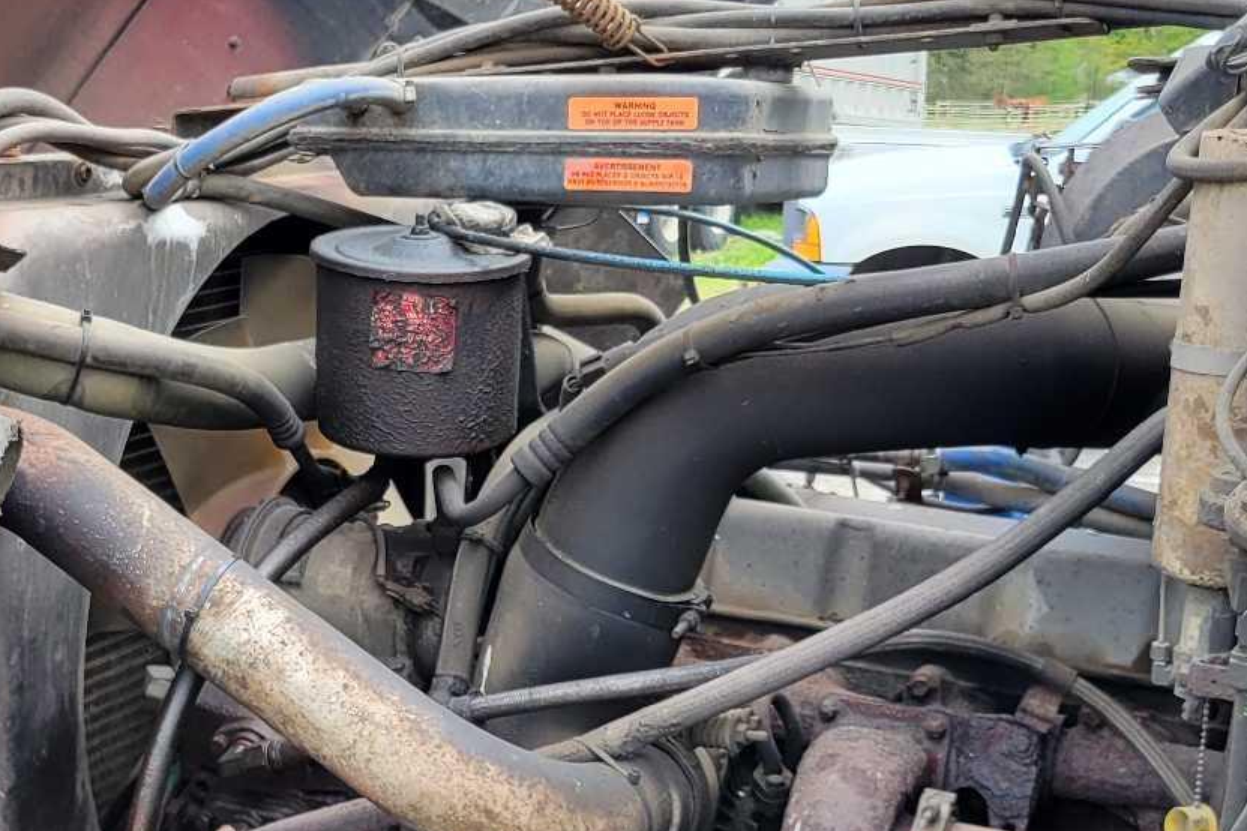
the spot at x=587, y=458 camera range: 208 cm
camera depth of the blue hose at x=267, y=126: 214 cm
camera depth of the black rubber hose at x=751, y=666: 194 cm
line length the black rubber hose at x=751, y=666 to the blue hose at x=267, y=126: 55 cm
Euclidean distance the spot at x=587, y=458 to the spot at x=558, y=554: 7 cm
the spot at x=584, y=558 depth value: 207 cm
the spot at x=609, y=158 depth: 211 cm
